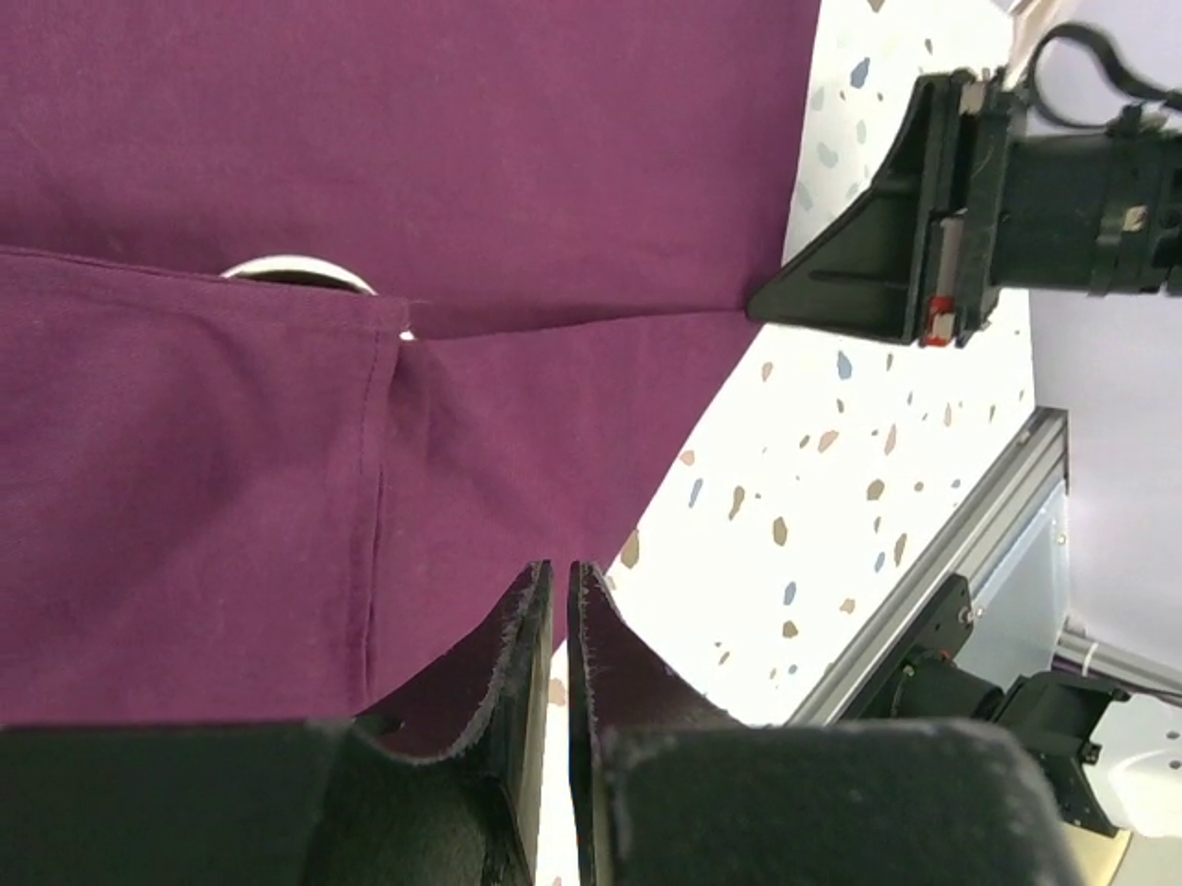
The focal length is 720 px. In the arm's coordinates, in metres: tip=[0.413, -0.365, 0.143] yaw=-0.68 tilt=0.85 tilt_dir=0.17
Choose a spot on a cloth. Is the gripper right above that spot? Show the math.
Cloth: pixel (551, 179)
Where the gripper would land: (392, 472)
Gap right in the image ≈ 0.079 m
Gap up in the image ≈ 0.093 m
Image right, in the arm's axes = (cos(yaw), sin(yaw)) = (cos(-0.68), sin(-0.68)) = (0.778, -0.629)
Image up, in the arm's axes = (-sin(yaw), cos(yaw)) = (0.629, 0.778)
Move = gap right × image right + gap up × image up = 0.079 × (0.778, -0.629) + 0.093 × (0.629, 0.778) = (0.120, 0.023) m
Target = tip + move = (0.413, -0.365) + (0.120, 0.023) = (0.533, -0.342) m
Length of the move = √(0.120² + 0.023²) = 0.122 m
Lined up (within 0.02 m)? 0.122 ≥ 0.02, so no
